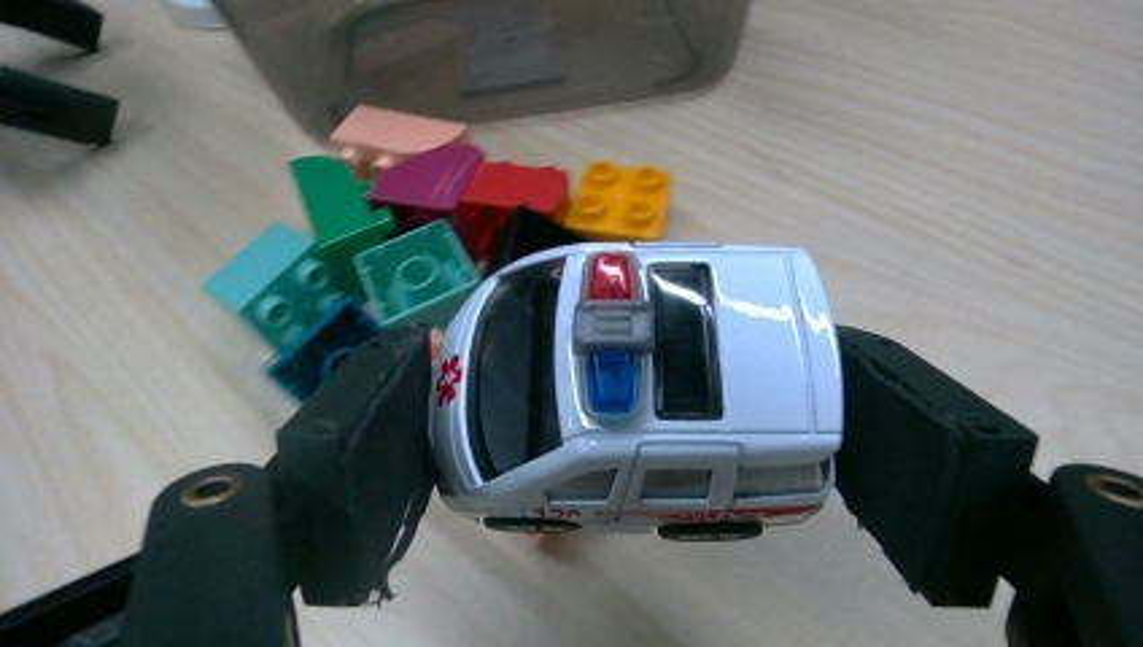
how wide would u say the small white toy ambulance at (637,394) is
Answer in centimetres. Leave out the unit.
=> 5.7
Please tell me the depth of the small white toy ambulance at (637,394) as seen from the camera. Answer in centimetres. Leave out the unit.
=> 7.5
